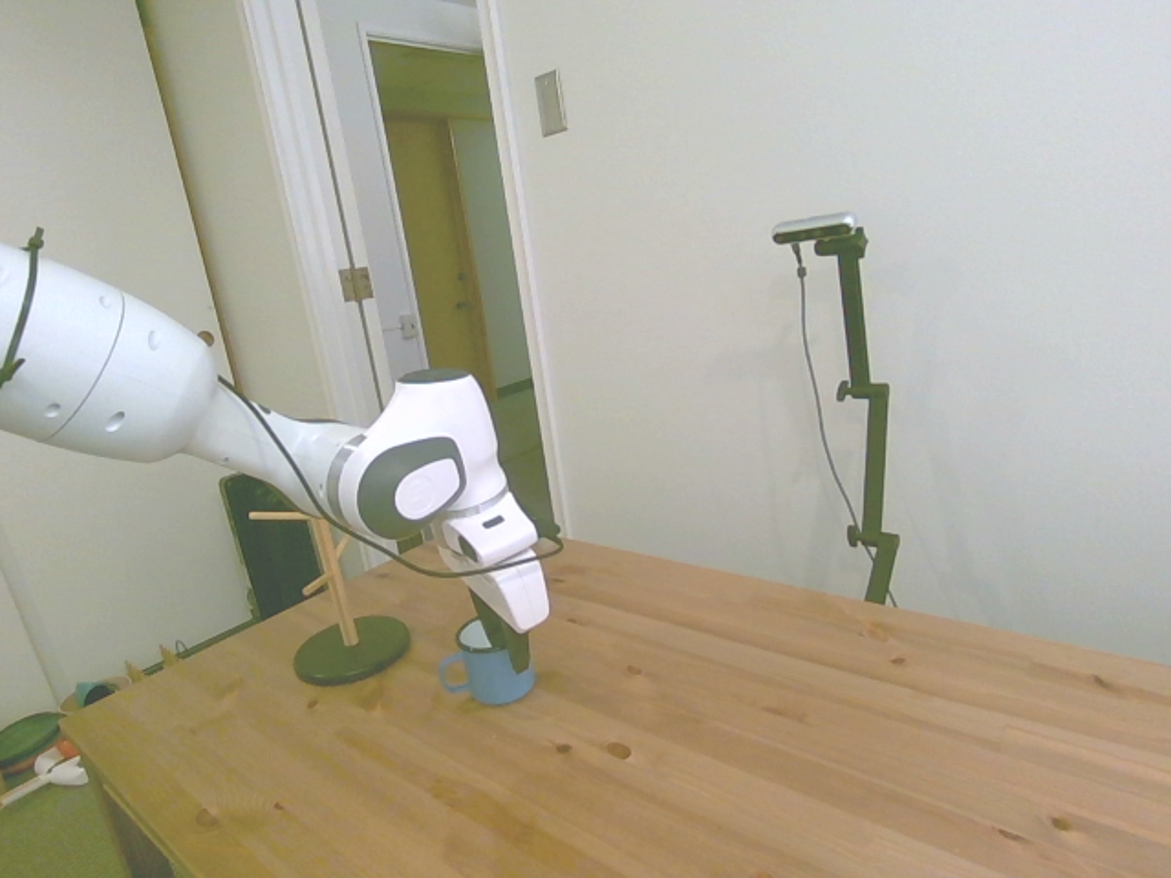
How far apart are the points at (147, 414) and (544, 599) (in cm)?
38.4
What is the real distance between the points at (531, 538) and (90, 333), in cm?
39.5
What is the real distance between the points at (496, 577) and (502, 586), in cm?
1.0
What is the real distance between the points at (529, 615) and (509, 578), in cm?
4.4
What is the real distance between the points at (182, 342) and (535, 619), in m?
0.395
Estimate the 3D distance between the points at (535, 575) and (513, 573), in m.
0.023
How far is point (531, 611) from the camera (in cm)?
70.1
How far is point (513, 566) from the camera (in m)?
0.693
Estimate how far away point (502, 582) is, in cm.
68.4
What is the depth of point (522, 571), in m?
0.694
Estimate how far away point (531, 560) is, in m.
0.701
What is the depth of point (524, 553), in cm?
70.4
